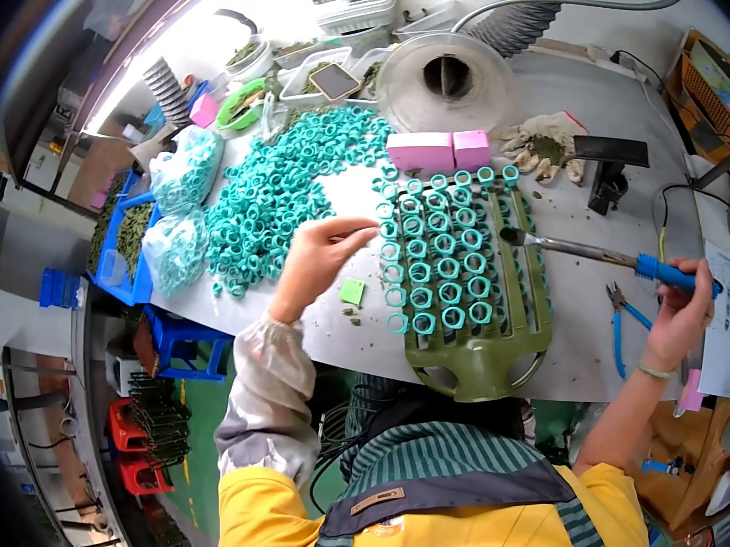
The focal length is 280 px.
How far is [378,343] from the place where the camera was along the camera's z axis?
43.1 cm

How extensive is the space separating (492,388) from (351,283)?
27.7 centimetres

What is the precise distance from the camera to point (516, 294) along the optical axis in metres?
0.330

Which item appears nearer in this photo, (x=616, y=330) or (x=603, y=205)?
(x=616, y=330)

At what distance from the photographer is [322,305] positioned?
481mm

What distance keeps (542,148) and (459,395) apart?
439 millimetres

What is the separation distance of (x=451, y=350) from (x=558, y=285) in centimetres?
20.1

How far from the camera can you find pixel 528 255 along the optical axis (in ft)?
1.115

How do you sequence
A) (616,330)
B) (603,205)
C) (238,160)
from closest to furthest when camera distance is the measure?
(616,330)
(603,205)
(238,160)

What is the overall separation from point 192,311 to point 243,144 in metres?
0.468

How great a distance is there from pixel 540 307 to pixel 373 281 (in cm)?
25.9

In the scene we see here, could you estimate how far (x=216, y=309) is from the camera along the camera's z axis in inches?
22.76

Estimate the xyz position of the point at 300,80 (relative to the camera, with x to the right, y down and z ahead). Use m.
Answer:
(-0.212, -0.586, 0.693)

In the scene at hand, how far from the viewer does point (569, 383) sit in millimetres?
309

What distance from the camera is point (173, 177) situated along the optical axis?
1.853 feet

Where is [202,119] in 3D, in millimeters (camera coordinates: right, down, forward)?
(-614, -568, 798)

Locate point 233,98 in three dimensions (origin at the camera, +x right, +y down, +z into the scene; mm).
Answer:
(-442, -571, 714)

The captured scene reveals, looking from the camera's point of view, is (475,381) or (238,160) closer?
(475,381)

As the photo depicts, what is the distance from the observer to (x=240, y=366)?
0.294m

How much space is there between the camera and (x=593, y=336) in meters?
0.314

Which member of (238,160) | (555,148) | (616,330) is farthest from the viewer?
(238,160)

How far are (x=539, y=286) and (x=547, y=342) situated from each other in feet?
0.251

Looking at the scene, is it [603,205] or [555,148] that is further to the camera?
[555,148]
